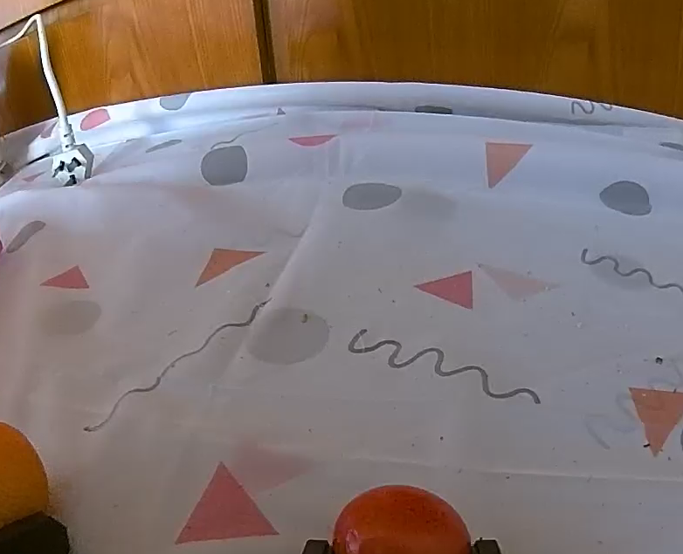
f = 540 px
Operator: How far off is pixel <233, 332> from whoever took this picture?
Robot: 0.198 m.
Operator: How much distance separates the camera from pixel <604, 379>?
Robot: 0.162 m.
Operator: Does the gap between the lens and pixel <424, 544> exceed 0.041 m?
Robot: Yep.
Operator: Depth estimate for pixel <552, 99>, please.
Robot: 0.389 m.
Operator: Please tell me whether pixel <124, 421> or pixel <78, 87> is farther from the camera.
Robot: Pixel <78, 87>.
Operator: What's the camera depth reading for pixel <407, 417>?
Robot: 0.154 m.
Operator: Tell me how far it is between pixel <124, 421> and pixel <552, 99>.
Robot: 0.377 m.
